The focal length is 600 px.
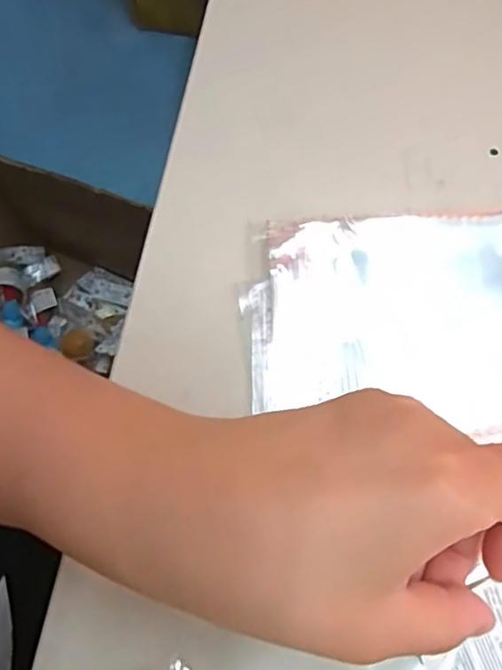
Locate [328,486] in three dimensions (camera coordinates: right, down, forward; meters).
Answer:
(0.023, 0.041, 0.177)

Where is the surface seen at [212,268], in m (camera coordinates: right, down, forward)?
(-0.018, -0.033, 0.281)

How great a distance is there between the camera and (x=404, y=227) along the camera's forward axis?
0.906ft

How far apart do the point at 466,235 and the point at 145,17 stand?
3.909ft

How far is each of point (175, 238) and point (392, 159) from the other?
0.382 ft

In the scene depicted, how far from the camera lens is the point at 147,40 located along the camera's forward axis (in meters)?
1.406

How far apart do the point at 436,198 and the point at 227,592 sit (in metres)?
0.197

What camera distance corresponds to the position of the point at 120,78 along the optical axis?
1485 mm

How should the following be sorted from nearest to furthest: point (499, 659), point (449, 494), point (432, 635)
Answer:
point (449, 494)
point (432, 635)
point (499, 659)

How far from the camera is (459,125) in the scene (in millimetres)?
293

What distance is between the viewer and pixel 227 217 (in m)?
0.288

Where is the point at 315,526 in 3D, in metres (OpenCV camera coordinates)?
(0.019, 0.051, 0.175)

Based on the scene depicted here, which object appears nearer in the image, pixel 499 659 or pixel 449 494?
pixel 449 494

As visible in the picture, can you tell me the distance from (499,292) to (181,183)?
0.534 feet

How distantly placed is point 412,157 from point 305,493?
189 millimetres

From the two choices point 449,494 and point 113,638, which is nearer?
point 449,494

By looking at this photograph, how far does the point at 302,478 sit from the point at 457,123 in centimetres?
21.2

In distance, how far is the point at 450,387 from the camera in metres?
0.258

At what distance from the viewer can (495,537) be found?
206 millimetres

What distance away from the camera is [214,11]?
327 mm

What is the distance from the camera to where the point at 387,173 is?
0.945 ft

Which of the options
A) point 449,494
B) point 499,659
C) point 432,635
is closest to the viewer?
point 449,494

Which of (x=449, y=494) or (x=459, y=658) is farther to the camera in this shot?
(x=459, y=658)
